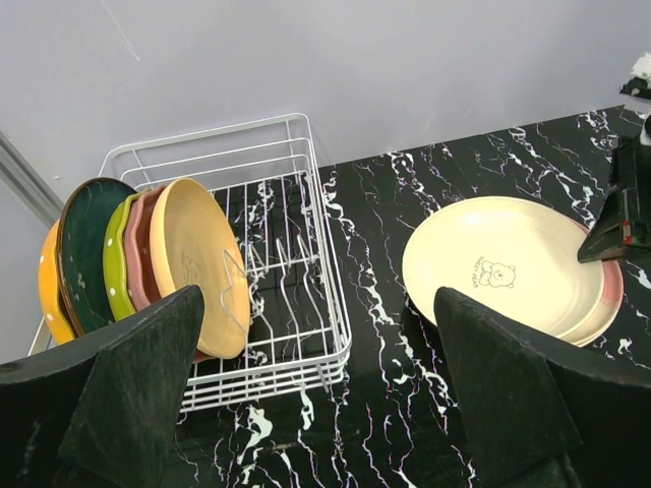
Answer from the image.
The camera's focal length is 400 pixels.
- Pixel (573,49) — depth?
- It's 60.9 cm away.
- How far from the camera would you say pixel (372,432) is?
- 40.0 cm.
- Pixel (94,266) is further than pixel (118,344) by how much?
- Pixel (94,266) is farther by 29.5 cm.
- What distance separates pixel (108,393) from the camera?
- 8.2 cm or so.
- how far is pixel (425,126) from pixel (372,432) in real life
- Just about 48.9 cm.
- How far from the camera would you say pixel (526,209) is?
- Maybe 47.7 cm.
